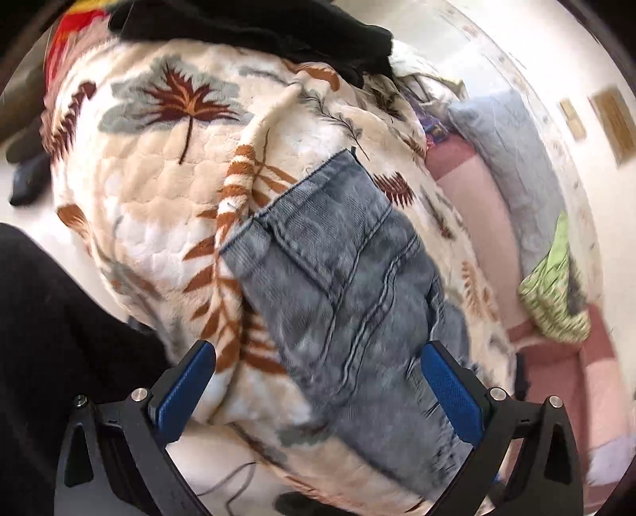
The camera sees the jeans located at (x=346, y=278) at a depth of 5.7 inches.
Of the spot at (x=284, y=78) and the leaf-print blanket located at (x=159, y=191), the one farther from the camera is the spot at (x=284, y=78).
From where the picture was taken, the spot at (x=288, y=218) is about 5.3 inches away.
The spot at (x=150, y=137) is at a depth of 4.8 inches.
